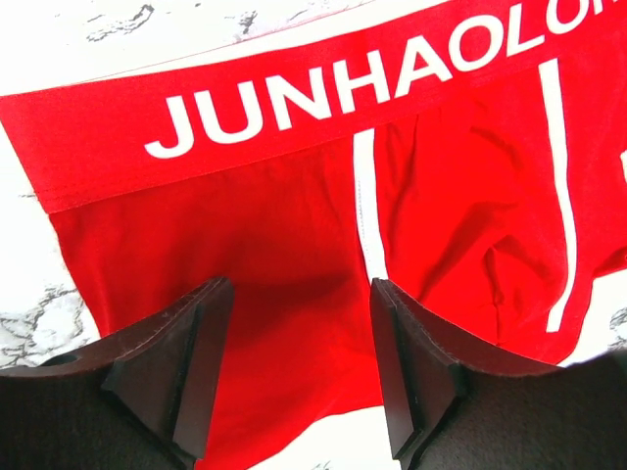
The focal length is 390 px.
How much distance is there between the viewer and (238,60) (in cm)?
12.8

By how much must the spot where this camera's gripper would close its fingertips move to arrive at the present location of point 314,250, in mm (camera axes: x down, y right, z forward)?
(-15, 6, 8)

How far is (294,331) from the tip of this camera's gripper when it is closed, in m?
0.03

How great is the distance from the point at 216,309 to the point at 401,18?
0.406 feet

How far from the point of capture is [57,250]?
0.13m

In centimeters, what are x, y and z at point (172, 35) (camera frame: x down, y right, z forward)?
(-6.4, -4.5, 12.0)

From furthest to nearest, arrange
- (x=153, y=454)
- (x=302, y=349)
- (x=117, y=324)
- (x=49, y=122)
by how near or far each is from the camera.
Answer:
(x=302, y=349), (x=117, y=324), (x=49, y=122), (x=153, y=454)

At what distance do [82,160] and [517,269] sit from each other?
197 mm

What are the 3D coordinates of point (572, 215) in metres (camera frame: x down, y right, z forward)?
(-0.013, 0.135, 0.200)

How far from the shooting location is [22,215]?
12.2cm

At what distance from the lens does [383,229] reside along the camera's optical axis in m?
0.17

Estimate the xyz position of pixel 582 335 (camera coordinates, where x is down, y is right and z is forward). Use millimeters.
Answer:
(63, 175, 250)

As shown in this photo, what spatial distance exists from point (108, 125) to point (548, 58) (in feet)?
0.58

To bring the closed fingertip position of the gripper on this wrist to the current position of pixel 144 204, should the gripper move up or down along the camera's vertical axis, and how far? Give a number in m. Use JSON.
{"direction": "up", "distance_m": 0.031}

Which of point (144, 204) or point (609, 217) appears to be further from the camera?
point (609, 217)

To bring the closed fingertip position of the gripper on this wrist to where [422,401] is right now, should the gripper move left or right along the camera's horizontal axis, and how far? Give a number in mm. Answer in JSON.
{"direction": "right", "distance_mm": 29}

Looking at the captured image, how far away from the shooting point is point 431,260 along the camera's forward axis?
180 millimetres

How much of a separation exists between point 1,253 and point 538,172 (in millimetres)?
219

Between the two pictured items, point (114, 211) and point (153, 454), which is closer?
point (153, 454)

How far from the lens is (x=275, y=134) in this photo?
0.456ft

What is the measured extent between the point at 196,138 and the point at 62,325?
0.08 meters

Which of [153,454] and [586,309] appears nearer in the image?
[153,454]

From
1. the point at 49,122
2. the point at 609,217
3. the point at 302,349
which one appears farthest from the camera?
the point at 609,217

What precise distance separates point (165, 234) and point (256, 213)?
0.110 feet

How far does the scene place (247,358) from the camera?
0.534ft

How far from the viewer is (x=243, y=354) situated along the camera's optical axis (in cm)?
16.2

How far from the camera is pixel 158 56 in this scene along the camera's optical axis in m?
0.12
